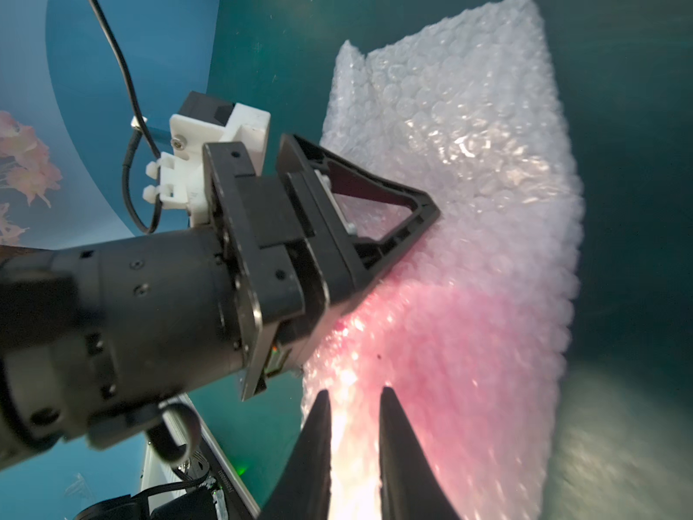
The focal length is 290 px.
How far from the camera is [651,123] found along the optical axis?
12.5cm

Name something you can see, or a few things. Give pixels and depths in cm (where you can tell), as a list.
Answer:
- squishy bubble wrap (472, 134): 14.0 cm
- goblet (450, 337)

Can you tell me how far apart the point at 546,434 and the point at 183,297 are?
17.0 cm

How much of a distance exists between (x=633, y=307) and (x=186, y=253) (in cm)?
18.2

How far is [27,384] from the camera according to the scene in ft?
0.255

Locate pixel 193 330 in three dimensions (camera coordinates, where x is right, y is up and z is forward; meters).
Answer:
(-0.049, -0.021, 0.094)

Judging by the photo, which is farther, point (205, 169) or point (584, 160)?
point (584, 160)

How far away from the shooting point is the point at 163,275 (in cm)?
9.4

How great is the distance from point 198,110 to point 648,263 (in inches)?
8.74

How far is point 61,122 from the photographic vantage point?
1.366ft

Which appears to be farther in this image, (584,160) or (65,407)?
(584,160)

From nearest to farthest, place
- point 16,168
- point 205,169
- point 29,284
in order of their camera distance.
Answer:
point 29,284
point 205,169
point 16,168

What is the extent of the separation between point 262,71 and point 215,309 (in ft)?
1.215

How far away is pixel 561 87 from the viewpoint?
5.65 inches

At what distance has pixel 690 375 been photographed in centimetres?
11.4

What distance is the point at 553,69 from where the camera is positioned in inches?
5.71

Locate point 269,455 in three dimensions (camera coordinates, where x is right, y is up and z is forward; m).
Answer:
(-0.075, -0.177, 0.290)

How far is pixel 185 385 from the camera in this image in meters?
0.100
